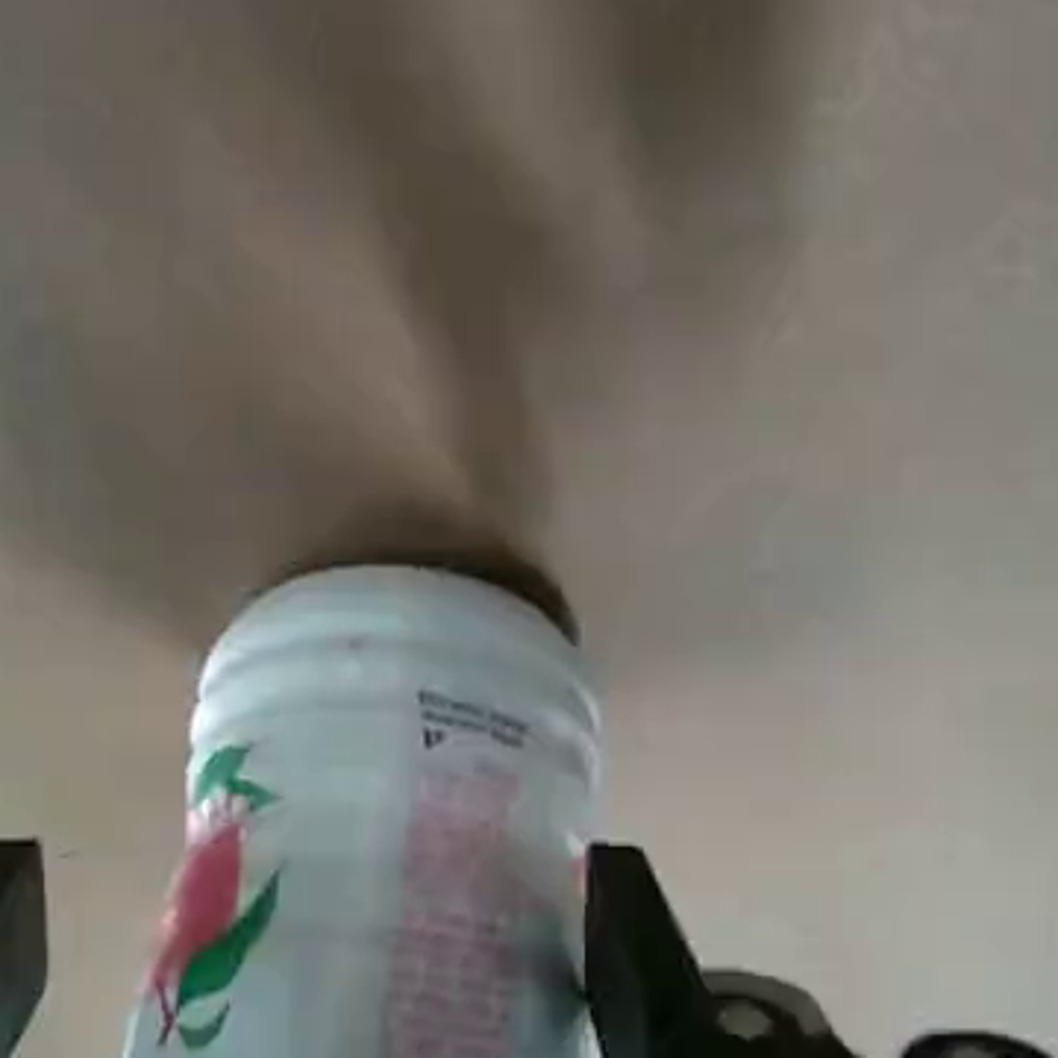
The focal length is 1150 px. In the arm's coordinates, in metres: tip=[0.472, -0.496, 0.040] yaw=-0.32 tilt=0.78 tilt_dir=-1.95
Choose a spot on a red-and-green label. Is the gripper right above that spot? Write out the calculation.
Red-and-green label: pixel (392, 847)
Where the gripper would land: (346, 596)
Offset right in the picture ≈ 0.010 m
Offset up in the picture ≈ 0.017 m, after correcting for the viewing angle (in raw pixels, the point is below the landing spot)
Picture right, in the arm's axes = (cos(yaw), sin(yaw)) = (cos(-0.32), sin(-0.32)) = (0.949, -0.315)
Picture up, in the arm's axes = (-sin(yaw), cos(yaw)) = (0.315, 0.949)
Move = offset right × picture right + offset up × picture up = 0.010 × (0.949, -0.315) + 0.017 × (0.315, 0.949) = (0.015, 0.013) m
Target = tip + move = (0.472, -0.496) + (0.015, 0.013) = (0.487, -0.483) m
Length of the move = √(0.015² + 0.013²) = 0.01985 m
Lined up (within 0.02 m)? 0.01985 < 0.02, so yes
